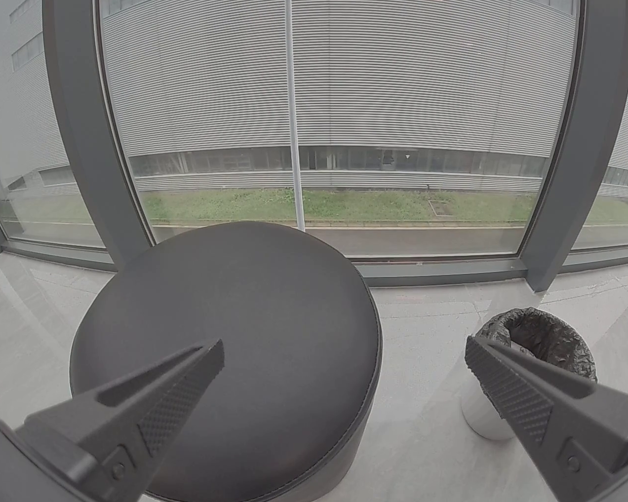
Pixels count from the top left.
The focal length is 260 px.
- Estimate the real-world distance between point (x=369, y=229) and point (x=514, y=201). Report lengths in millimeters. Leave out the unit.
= 504
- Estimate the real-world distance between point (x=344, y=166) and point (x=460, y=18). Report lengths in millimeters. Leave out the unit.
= 492
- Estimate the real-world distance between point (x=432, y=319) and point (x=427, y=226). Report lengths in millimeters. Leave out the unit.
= 294
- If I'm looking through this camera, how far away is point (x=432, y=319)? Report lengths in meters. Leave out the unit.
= 0.71
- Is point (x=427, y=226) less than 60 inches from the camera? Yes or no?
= yes
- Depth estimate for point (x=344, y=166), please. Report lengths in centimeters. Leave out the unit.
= 68
